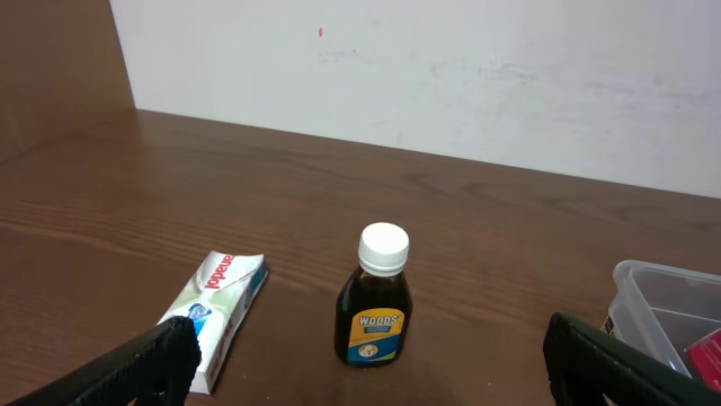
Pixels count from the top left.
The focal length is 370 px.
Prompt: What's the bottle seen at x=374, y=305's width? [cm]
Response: 4.6 centimeters

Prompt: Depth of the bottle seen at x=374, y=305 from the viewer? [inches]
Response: 9.1 inches

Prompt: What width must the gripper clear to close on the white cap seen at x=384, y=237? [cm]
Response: 2.9 centimeters

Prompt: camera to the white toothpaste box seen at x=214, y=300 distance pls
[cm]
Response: 26.9 centimeters

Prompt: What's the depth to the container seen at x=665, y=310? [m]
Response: 0.248 meters

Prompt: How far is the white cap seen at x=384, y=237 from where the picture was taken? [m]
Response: 0.221 meters

